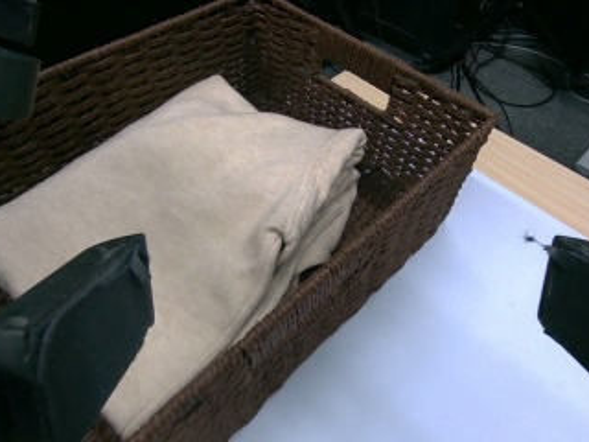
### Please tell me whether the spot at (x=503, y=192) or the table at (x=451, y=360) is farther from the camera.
the spot at (x=503, y=192)

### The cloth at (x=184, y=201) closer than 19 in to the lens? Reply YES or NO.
YES

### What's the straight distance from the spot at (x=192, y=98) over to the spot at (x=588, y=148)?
57.5 in

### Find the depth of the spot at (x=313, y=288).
7.7 in

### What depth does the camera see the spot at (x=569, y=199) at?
15.7 in

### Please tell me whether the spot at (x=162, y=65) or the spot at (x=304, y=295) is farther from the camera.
the spot at (x=162, y=65)

